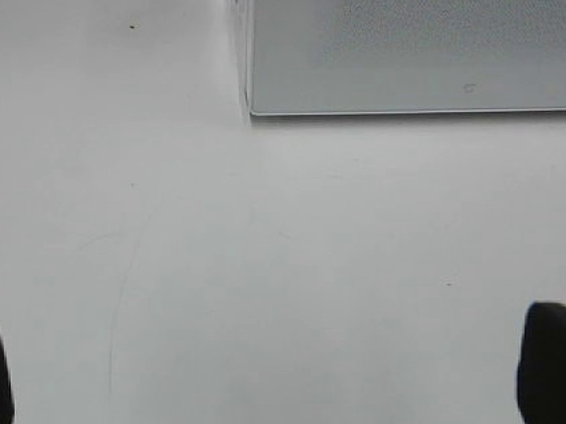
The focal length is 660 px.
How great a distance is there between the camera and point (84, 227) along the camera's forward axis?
470 millimetres

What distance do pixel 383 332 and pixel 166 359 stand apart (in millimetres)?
140

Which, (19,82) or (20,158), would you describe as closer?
(20,158)

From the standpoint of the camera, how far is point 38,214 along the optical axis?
0.476 metres

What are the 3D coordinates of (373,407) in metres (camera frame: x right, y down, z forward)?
(0.054, 0.117, 0.395)

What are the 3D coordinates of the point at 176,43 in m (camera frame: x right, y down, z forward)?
(-0.101, -0.160, 0.623)

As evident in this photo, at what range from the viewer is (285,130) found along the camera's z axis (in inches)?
21.72

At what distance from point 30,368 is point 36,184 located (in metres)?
0.154

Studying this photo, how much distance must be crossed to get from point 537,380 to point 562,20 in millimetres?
455

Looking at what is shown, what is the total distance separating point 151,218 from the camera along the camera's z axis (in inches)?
18.88

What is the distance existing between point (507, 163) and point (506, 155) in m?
0.010

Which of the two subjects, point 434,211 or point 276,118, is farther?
point 276,118

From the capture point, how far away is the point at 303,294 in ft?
1.459

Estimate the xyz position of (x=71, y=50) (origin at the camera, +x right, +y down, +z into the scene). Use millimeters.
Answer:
(-195, -150, 606)

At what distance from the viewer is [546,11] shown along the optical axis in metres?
0.497

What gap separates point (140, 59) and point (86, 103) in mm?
75

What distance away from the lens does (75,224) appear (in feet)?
1.547

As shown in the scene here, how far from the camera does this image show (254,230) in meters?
0.478

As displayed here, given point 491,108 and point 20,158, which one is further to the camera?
point 491,108

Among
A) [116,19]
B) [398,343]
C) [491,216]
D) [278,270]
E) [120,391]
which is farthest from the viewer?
[116,19]

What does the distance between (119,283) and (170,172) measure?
0.108 metres

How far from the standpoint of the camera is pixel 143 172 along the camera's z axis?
1.670 feet

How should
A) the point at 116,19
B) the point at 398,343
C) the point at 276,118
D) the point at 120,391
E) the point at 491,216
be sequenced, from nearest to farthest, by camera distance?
the point at 120,391 < the point at 398,343 < the point at 491,216 < the point at 276,118 < the point at 116,19
